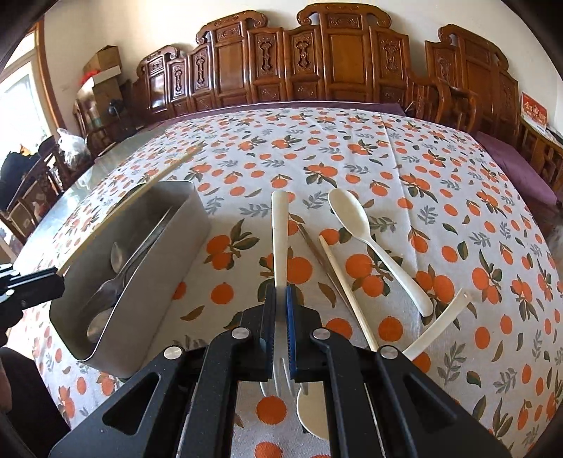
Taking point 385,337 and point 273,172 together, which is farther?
point 273,172

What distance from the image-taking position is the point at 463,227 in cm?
18.9

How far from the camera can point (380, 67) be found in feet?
2.558

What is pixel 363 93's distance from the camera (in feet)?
2.963

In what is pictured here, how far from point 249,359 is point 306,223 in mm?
170

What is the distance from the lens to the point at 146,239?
21.5 centimetres

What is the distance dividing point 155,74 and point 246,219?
1.839 meters

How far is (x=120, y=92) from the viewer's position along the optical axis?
1.218 m

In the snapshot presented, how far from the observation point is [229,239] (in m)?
0.222

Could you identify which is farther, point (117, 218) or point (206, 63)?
point (206, 63)

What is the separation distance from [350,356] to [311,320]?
0.029m

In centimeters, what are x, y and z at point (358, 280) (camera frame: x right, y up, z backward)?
(6.5, -3.6, -17.1)

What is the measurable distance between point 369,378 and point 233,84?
58.04 inches

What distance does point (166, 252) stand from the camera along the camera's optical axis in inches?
6.60

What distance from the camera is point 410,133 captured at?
1.212ft

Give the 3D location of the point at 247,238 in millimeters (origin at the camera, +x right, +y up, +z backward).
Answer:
(-33, -1, -219)

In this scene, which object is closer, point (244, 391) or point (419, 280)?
point (244, 391)

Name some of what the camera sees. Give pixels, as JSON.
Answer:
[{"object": "bright window", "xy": [21, 106]}, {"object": "bench", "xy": [507, 161]}, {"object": "carved wooden chair", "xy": [39, 187]}]
